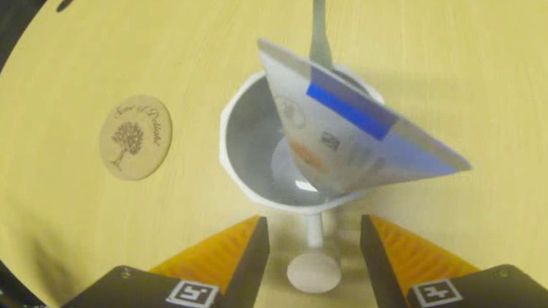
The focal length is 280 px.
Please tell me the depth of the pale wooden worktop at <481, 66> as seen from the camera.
191 millimeters
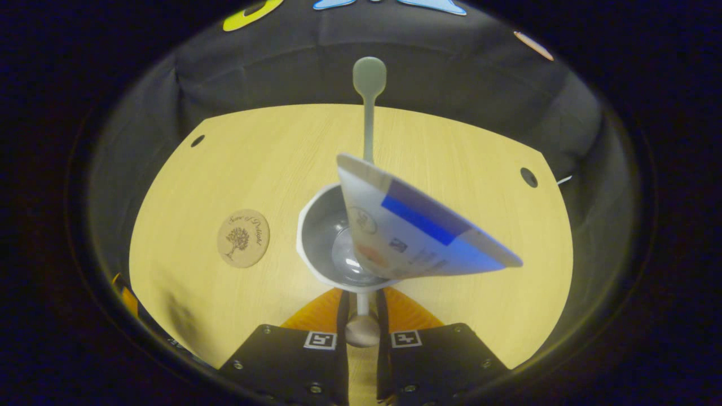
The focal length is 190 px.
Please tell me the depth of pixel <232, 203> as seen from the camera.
226 millimeters
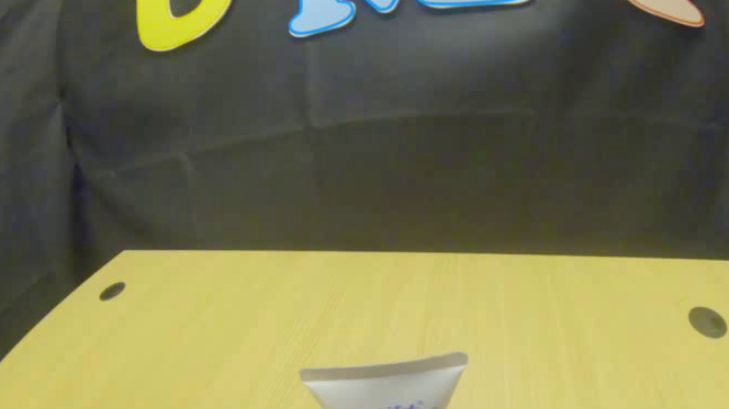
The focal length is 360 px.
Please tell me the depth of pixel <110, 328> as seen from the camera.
363 millimeters
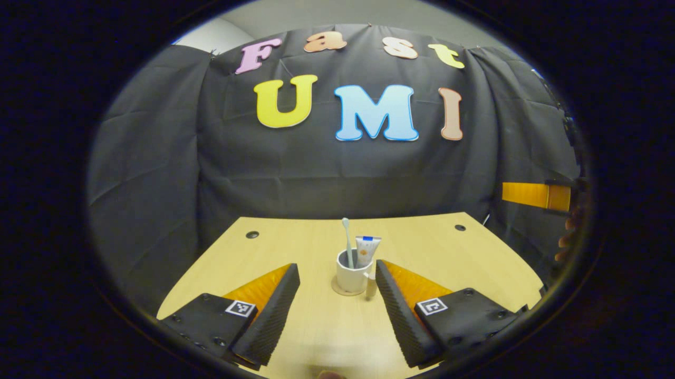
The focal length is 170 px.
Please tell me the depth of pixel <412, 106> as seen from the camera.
626 millimeters
